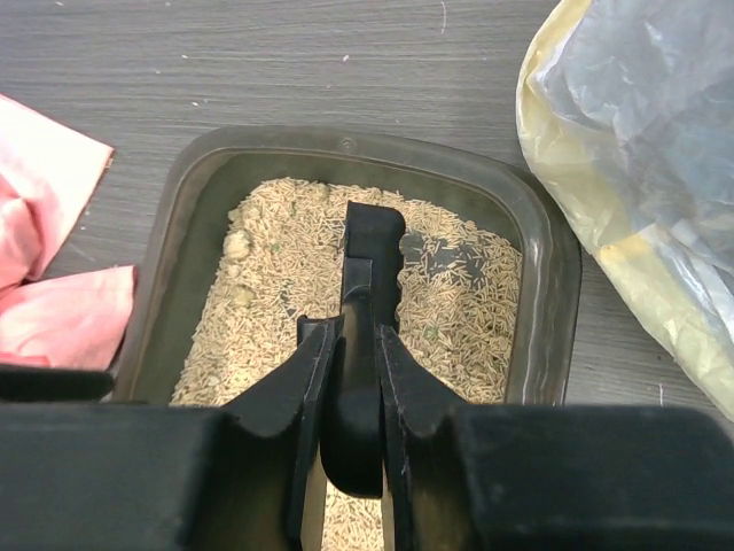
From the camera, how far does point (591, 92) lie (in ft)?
0.56

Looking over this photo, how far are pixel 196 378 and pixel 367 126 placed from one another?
0.762 feet

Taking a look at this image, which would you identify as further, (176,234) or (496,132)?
(496,132)

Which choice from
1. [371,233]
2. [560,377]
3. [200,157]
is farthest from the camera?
[200,157]

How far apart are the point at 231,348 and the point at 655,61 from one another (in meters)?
0.30

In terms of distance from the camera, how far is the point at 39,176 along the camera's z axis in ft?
1.40

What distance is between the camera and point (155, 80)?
0.42 meters

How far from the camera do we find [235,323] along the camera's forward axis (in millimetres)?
344

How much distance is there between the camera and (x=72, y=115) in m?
0.44

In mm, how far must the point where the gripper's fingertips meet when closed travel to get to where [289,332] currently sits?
191

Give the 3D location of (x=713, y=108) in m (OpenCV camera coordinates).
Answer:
(0.102, -0.050, 0.129)

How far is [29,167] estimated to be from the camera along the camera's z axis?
1.411ft

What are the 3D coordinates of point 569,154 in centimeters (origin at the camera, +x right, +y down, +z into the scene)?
(9.6, -5.8, 20.6)

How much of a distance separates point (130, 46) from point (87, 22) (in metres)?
0.07

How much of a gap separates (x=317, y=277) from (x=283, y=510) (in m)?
0.28

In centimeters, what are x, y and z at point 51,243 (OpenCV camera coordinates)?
(-28.7, -3.4, 41.3)

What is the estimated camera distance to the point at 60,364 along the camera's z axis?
35.2cm

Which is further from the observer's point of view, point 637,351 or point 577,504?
point 637,351

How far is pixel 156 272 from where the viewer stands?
26.6 cm

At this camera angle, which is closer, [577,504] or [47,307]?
[577,504]

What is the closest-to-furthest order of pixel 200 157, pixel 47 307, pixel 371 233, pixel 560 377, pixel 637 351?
pixel 371 233 < pixel 560 377 < pixel 200 157 < pixel 637 351 < pixel 47 307

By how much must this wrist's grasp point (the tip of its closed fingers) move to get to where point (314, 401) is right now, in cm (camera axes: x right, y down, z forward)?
(-0.6, 0.5, -6.5)

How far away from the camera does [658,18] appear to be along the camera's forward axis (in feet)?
0.45

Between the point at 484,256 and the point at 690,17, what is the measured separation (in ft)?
0.63

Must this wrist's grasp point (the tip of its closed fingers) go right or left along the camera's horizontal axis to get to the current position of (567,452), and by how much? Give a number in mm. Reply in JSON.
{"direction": "right", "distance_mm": 17}

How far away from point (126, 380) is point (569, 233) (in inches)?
11.35

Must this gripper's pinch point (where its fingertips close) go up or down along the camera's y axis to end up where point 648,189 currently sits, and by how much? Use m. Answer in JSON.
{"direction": "up", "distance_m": 0.049}
